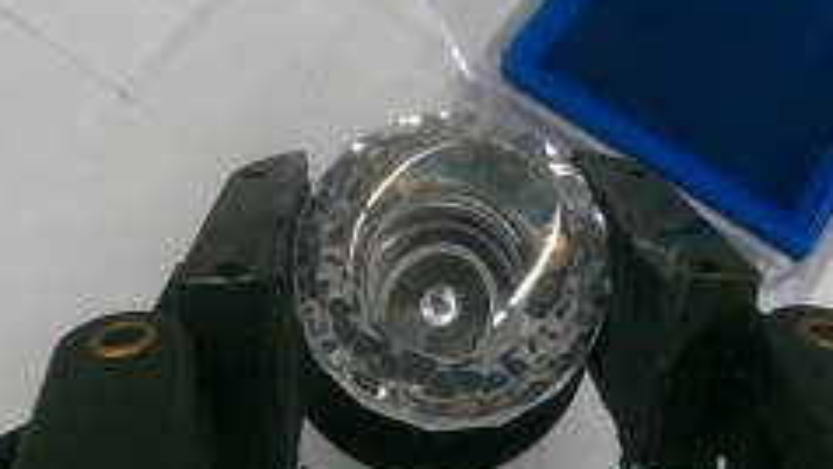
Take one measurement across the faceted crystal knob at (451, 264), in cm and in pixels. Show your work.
True span ≈ 4.1 cm
Endpoints: (451, 113), (451, 428)
Apparent span = 428 - 113 = 315 px
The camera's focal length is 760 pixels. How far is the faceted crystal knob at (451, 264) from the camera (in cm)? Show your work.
Depth = focal length × true span / apparent span = 760 × 4.1 / 315 = 9.9 cm
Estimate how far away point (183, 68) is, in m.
0.199
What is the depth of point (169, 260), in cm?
18.4
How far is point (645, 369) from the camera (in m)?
0.087
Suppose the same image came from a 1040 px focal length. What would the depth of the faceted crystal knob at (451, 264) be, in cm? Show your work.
Depth = focal length × true span / apparent span = 1040 × 4.1 / 315 = 13.5 cm
